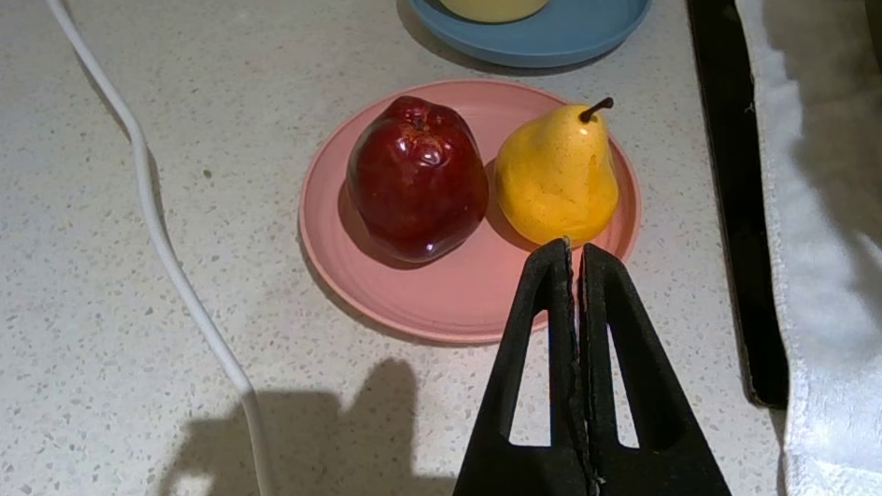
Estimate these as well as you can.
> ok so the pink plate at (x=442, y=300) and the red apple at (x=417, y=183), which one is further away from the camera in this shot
The pink plate is more distant.
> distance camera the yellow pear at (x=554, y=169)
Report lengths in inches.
Roughly 12in from the viewpoint.
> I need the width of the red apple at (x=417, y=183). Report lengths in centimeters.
Just about 7cm.
